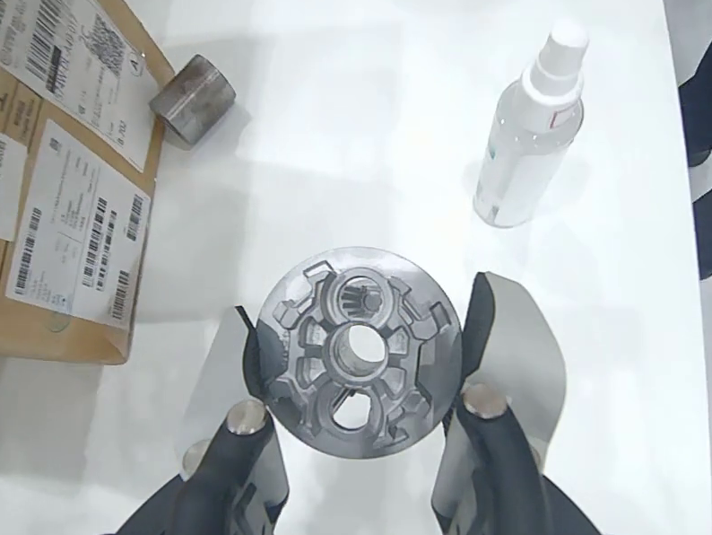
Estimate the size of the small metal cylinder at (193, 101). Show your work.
Physical span ≈ 5.3 cm
Endpoints: (166, 129), (221, 73)
Span in pixels = √((221 - 166)² + (129 - 73)²) = 78 px
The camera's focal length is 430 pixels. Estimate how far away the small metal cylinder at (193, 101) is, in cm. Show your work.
Distance = focal length · physical span / span in pixels = 430 · 5.3 / 78 = 29.2 cm
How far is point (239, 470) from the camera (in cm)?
7.6
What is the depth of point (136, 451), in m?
0.276
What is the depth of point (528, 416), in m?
0.087
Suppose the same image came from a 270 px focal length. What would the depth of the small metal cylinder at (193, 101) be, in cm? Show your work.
Distance = focal length · physical span / span in pixels = 270 · 5.3 / 78 = 18.3 cm
